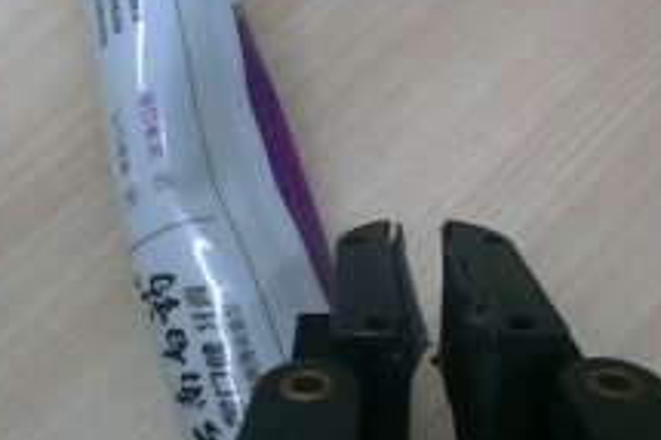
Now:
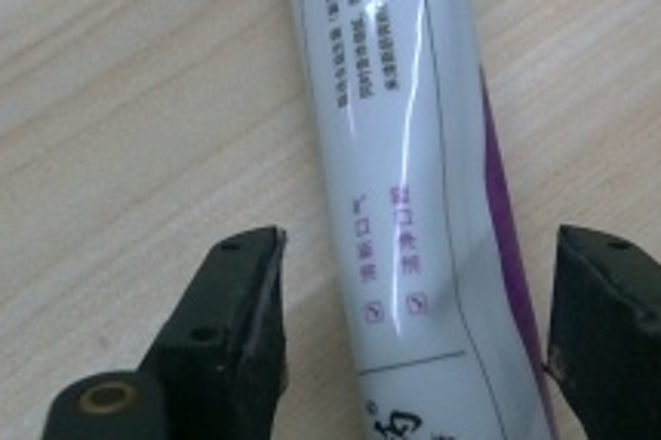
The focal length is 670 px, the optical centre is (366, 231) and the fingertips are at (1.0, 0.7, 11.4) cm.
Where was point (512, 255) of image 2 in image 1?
[282, 153]
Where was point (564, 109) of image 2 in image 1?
[343, 44]
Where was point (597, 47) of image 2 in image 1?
out of view
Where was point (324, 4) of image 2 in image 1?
out of view
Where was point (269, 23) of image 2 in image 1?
[72, 23]
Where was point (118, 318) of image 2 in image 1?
out of view
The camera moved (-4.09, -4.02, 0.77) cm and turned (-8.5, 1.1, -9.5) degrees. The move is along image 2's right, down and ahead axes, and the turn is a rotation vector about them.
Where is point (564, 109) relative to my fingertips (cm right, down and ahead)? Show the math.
Same point in image 1: (343, 44)
Lens distortion: small
With the camera's turn undone = (343, 44) rotated by (8.5, -1.1, 9.5) degrees = (370, -71)
Shift in x = 370 − 564 = -194 px
Pixels from centre = 370 − 366 = 4 px
Depth = (focal length × move right − pixels from centre × move ahead) / shift = (670 × (-4.09) − 4 × 0.77) / (-194) = (-2740.3 − 3.08) / (-194) = -2743.38 / (-194) = 14.1 cm
Right of the camera = (x − centre x) × depth / focal length = (564 − 366) × 14.1 / 670 = 4.2 cm
Down from the camera = (y − centre y) × depth / focal length = (109 − 231) × 14.1 / 670 = -2.6 cm
Offset = (right, down, depth) − fingertips = (4.2, -2.6, 14.1) − (1.0, 0.7, 11.4) = (3.2, -3.3, 2.7) cm
Between the fingers? no
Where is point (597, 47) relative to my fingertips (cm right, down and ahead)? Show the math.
Same point in image 1: out of view, so can't triangulate
Estimated depth ≈ 14.1 cm
Right of the camera = (x − centre x) × depth / focal length = (597 − 366) × 14.1 / 670 = 4.9 cm
Down from the camera = (y − centre y) × depth / focal length = (47 − 231) × 14.1 / 670 = -3.9 cm
Offset = (right, down, depth) − fingertips = (4.9, -3.9, 14.1) − (1.0, 0.7, 11.4) = (3.9, -4.6, 2.7) cm
Between the fingers? no
